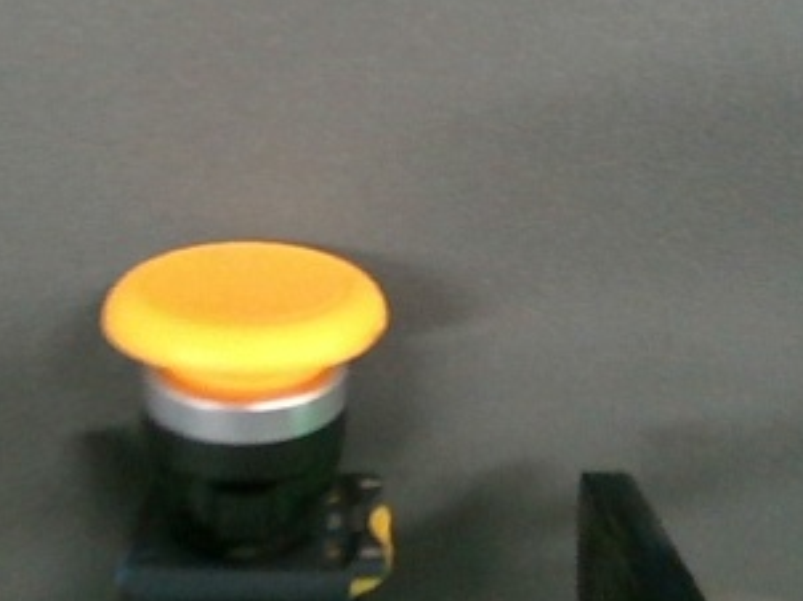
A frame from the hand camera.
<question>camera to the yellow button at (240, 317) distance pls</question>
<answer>I'd say 14.5 centimeters.</answer>
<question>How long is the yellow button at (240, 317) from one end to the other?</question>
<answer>Looks like 4.1 centimeters.</answer>
